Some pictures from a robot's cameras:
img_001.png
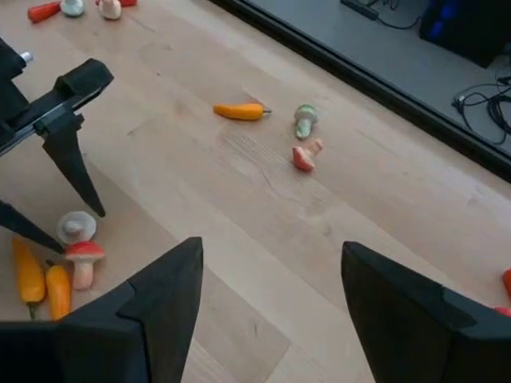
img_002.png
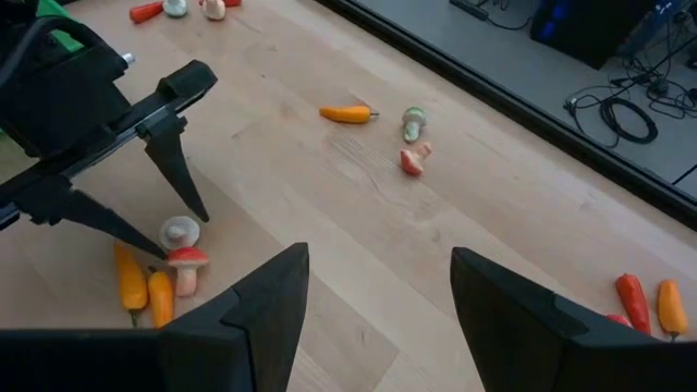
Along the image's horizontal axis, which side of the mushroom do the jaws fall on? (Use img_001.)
right

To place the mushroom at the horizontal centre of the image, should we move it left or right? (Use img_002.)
right

